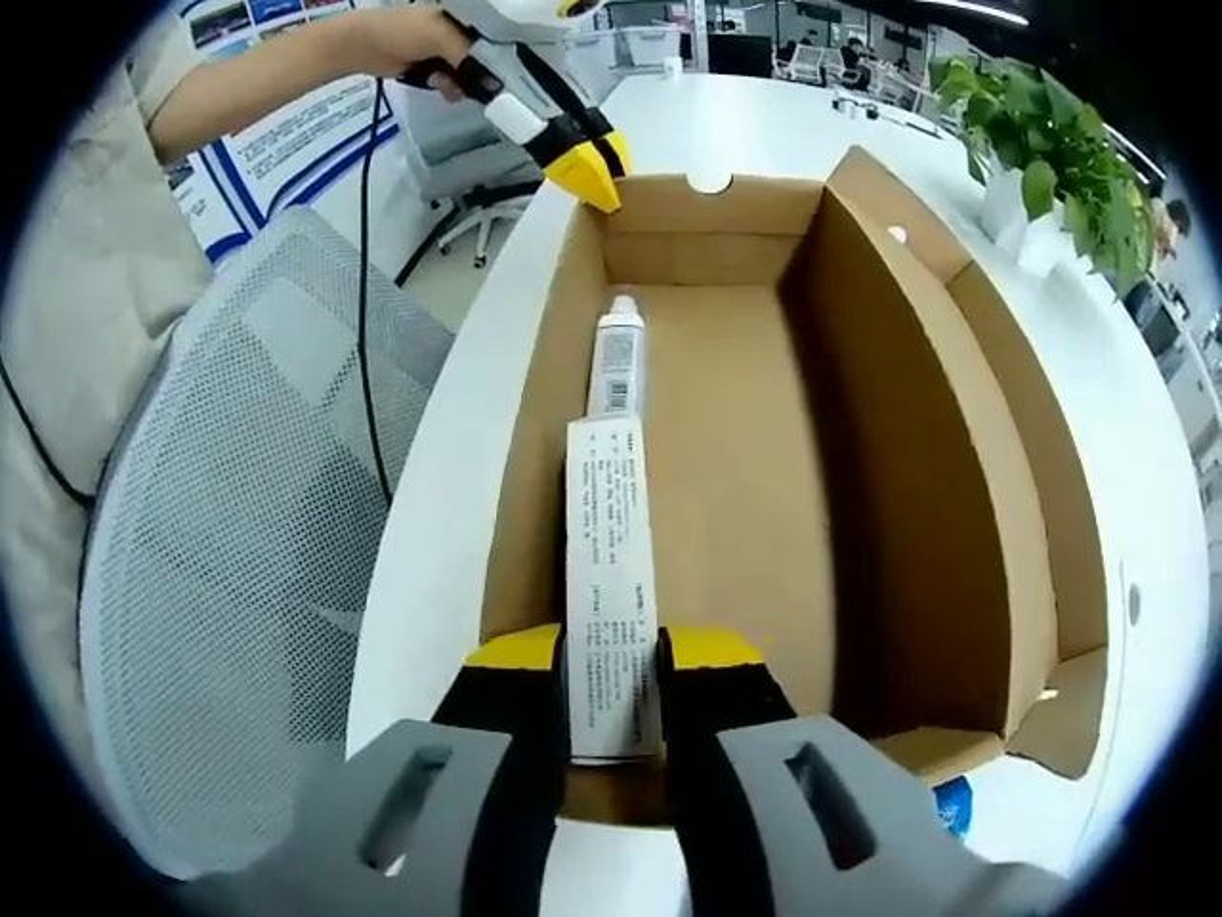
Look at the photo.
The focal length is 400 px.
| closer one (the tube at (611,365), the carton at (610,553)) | the carton |
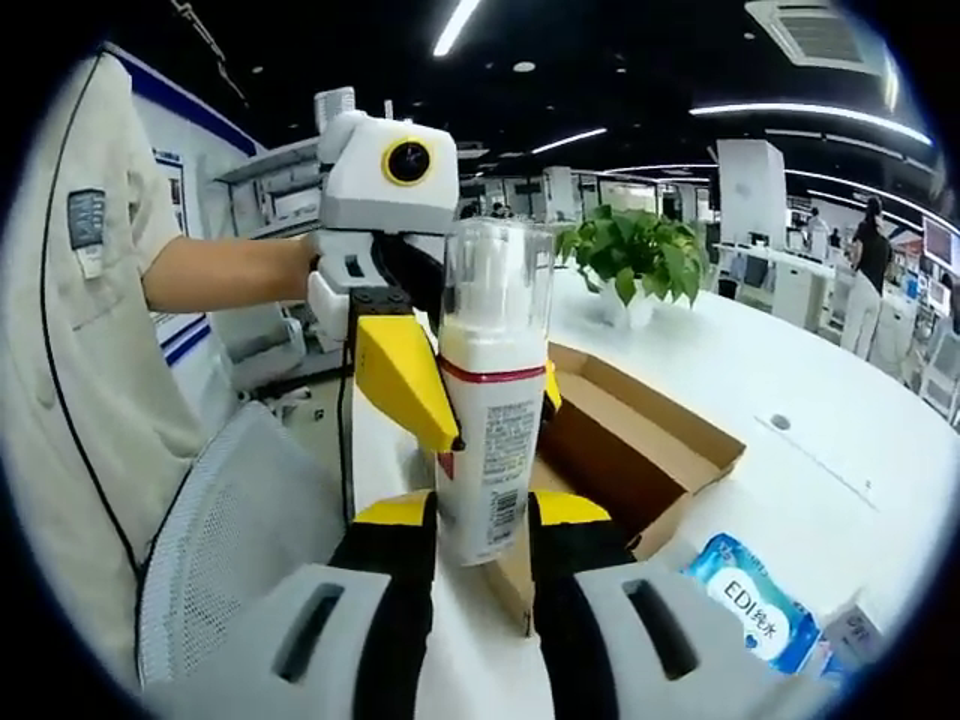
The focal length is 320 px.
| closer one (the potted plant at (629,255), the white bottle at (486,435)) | the white bottle |
